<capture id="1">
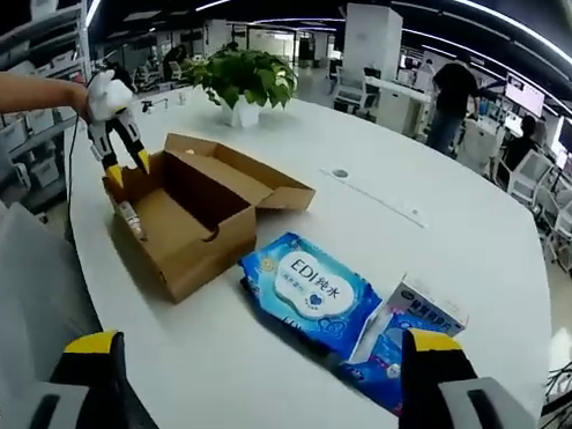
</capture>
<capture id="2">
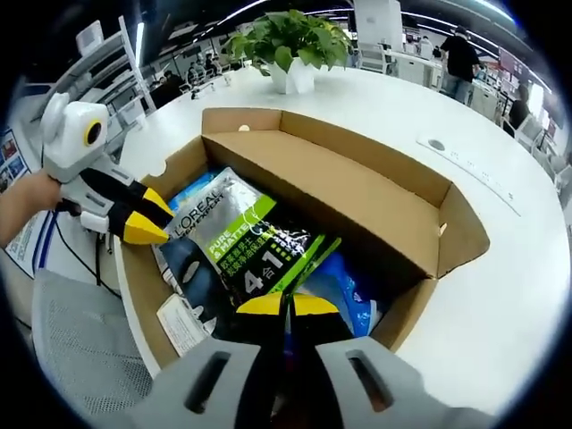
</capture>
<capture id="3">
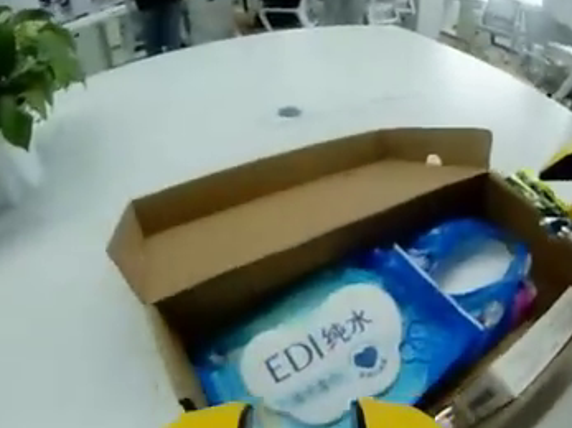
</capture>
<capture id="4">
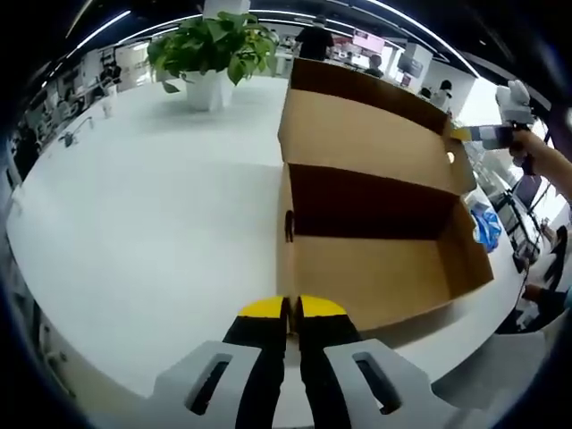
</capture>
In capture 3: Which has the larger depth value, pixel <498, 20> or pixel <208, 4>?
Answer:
Pixel <498, 20>.
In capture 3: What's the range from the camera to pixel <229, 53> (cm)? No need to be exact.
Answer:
~83 centimetres.
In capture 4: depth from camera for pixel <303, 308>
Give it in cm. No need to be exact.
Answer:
~9 centimetres.
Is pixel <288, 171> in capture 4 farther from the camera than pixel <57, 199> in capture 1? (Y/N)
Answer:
N.
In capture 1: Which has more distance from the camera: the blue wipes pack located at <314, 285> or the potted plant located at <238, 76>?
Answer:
The potted plant.
